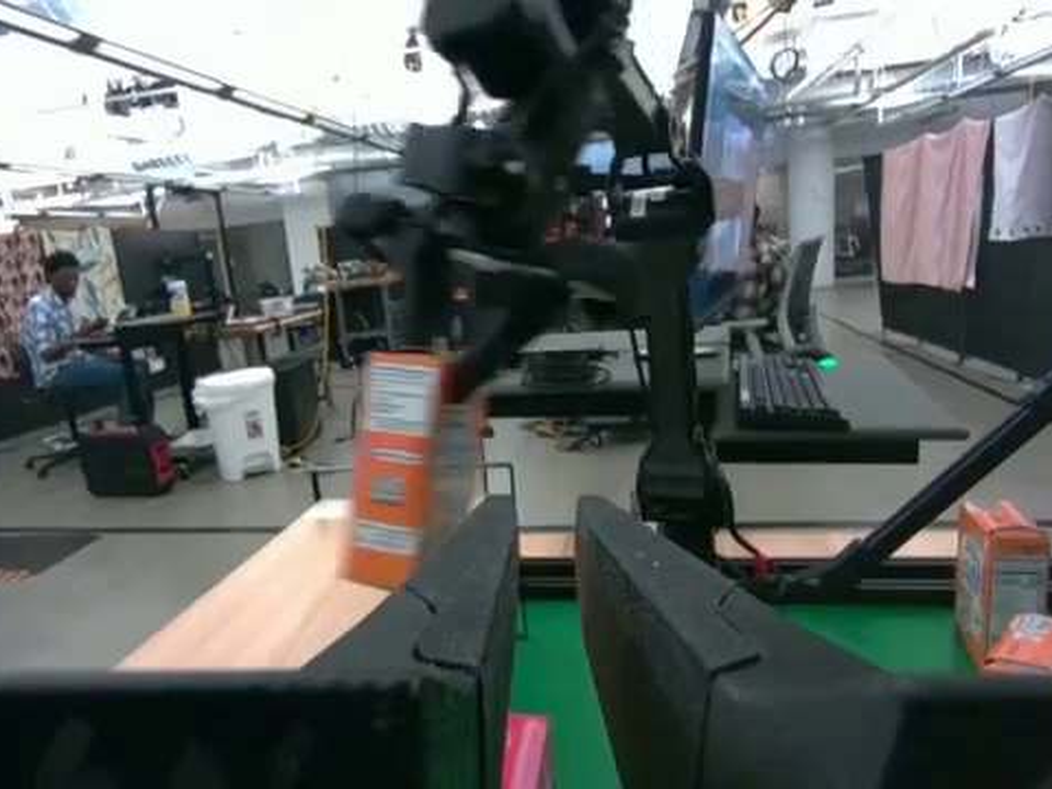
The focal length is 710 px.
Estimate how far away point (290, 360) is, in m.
4.510
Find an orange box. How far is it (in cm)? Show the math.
Position in the image: (1004, 546)
Endpoints: (956, 584), (1046, 584)
Apparent size = 1046 - 956 = 90 px
True size ≈ 6.8 cm
Distance from the camera = focal length × true size / apparent size = 710 × 6.8 / 90 = 53.6 cm
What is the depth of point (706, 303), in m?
1.107
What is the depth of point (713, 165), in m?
1.056
